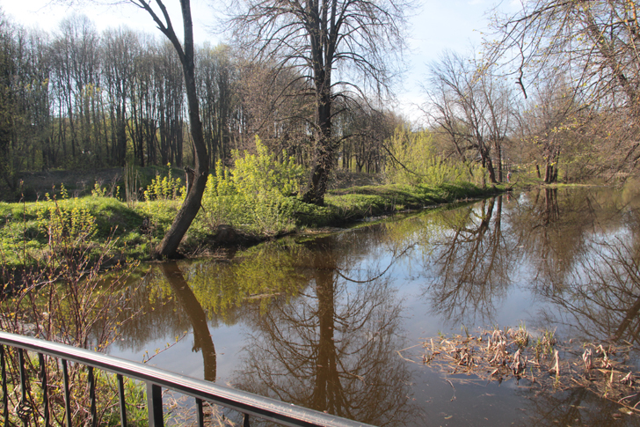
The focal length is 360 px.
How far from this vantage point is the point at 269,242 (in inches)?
428

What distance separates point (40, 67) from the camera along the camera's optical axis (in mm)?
23531

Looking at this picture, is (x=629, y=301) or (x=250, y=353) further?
(x=629, y=301)

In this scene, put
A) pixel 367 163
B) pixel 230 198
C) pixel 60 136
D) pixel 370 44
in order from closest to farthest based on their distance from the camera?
pixel 230 198 → pixel 370 44 → pixel 60 136 → pixel 367 163

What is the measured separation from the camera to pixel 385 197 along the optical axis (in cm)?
1858

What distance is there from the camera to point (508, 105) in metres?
32.1

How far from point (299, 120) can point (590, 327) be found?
1088cm

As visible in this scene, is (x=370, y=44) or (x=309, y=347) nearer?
(x=309, y=347)

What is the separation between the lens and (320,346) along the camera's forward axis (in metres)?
4.55

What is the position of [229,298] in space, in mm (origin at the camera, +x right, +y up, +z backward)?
(-1566, -1482, -6254)

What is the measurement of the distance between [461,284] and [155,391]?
255 inches

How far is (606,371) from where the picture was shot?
372 centimetres

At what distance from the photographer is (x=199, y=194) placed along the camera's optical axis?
8469 millimetres

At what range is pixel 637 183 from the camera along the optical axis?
31.4 m

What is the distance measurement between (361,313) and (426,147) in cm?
2044

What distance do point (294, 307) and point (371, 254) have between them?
402 centimetres

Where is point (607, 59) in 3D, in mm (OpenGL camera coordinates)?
(4748, 2545, -5953)

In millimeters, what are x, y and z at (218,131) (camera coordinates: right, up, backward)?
(-9902, 7973, -35094)

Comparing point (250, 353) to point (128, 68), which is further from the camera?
point (128, 68)

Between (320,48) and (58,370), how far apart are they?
12933 mm

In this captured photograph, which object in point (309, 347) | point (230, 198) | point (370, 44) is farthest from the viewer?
point (370, 44)

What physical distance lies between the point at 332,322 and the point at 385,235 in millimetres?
7144

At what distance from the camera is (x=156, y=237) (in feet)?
30.7
